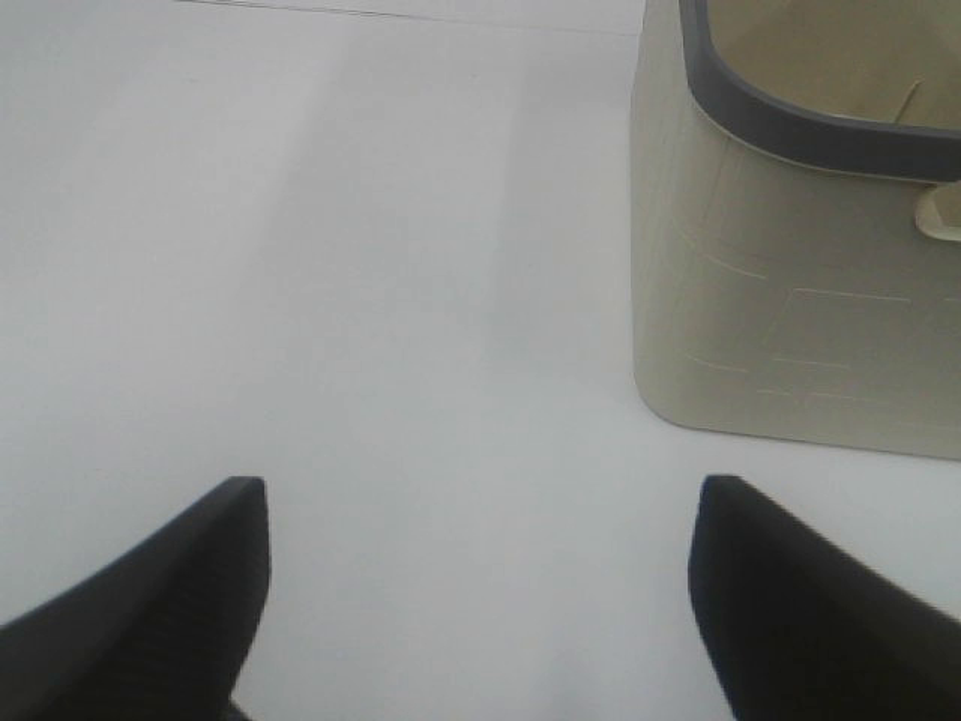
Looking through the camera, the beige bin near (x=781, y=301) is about 0.318 metres away.
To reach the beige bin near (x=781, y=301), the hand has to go right.
